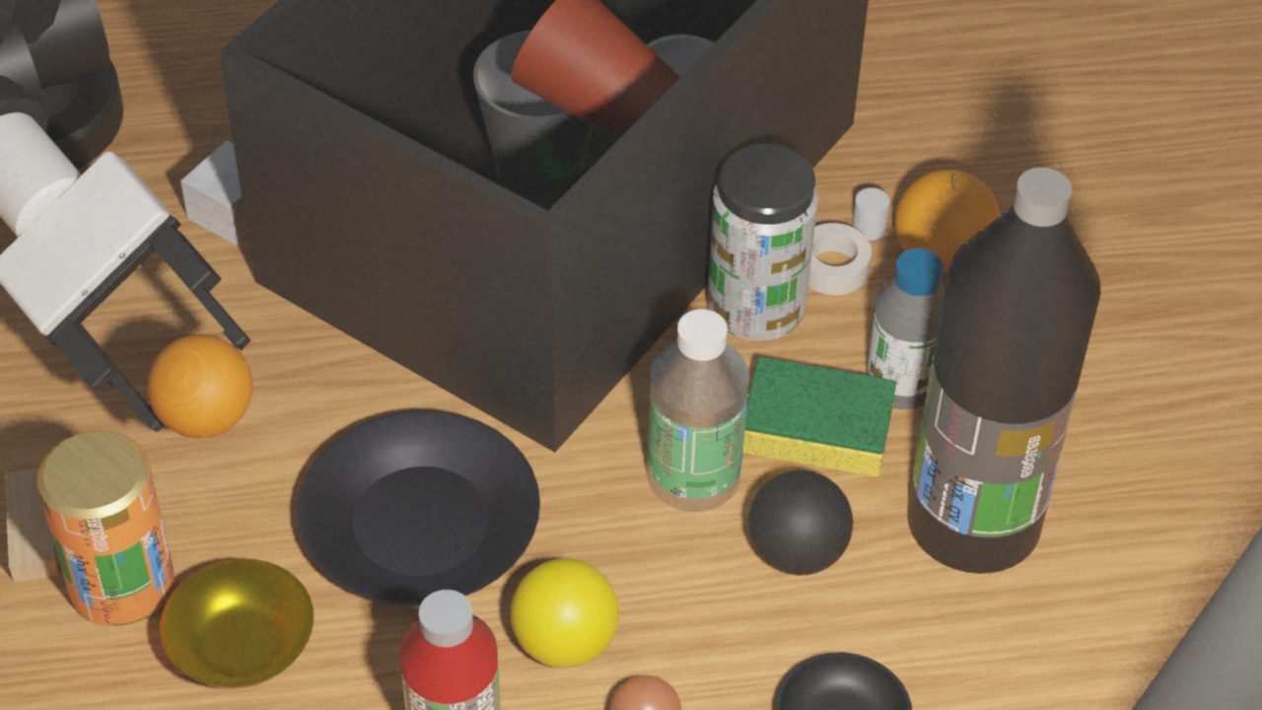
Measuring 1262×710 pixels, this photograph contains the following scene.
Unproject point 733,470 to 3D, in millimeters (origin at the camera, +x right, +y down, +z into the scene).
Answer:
(66, 75, 1549)

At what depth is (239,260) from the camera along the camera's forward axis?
170.0 cm

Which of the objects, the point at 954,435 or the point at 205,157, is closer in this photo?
the point at 954,435

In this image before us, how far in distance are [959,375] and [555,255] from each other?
0.827ft

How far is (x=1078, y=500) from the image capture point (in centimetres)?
157.6

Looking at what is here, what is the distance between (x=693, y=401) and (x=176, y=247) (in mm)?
346

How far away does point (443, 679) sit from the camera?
4.485ft

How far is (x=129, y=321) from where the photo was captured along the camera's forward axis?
1.662 metres

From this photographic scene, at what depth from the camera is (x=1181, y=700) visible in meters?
1.099

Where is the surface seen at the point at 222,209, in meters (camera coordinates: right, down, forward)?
(-0.287, -0.102, 1.686)

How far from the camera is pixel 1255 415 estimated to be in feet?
5.327

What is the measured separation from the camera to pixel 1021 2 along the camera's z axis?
1886 mm

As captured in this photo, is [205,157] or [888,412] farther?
[205,157]

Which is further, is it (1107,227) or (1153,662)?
(1107,227)

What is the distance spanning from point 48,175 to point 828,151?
1.867 feet

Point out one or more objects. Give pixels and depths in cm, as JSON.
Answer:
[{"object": "sponge", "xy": [818, 416], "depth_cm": 157.8}, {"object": "cap", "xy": [871, 213], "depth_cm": 170.0}]

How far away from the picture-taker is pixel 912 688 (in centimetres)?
148.1

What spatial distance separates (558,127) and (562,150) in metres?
0.029
